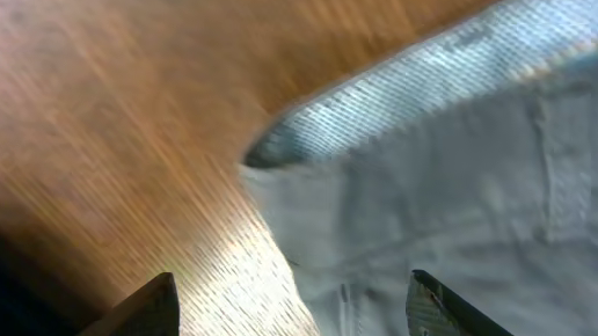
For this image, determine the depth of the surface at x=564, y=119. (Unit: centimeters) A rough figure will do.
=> About 10 centimeters.
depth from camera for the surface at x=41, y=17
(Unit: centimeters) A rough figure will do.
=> About 10 centimeters.
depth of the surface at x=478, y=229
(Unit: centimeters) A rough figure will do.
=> About 11 centimeters.
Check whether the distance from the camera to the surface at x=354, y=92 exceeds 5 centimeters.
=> Yes.
